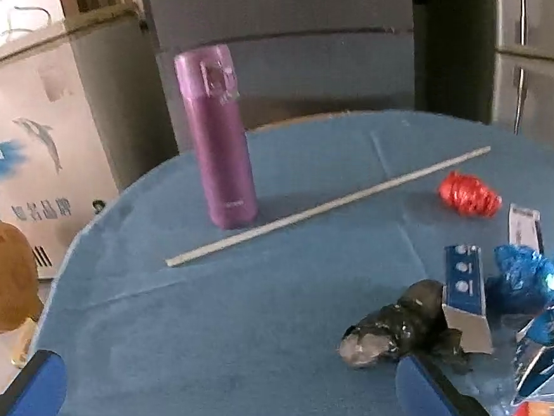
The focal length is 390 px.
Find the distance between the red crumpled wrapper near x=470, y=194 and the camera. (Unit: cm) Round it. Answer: 42 cm
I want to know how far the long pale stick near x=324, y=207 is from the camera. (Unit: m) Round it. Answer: 0.50 m
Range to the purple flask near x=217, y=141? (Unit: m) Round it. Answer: 0.43 m
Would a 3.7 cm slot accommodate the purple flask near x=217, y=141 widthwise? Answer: no
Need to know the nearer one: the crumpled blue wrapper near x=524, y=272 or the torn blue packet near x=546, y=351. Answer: the torn blue packet
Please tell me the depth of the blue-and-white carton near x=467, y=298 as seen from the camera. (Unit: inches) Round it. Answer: 11 in
